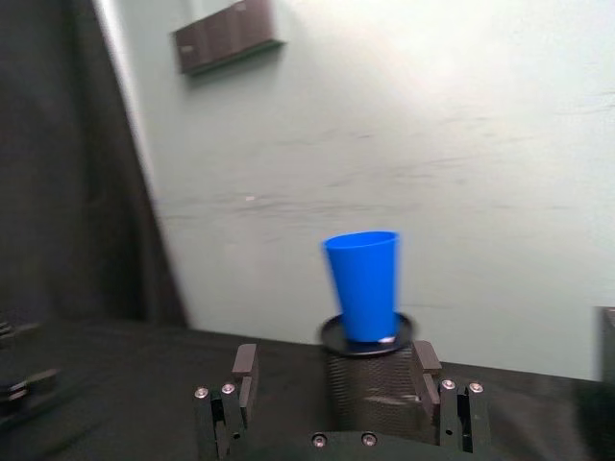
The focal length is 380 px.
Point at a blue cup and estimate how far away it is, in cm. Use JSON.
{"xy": [363, 256], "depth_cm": 28.4}
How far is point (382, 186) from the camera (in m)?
0.695
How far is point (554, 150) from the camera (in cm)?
55.1
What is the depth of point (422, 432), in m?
0.318
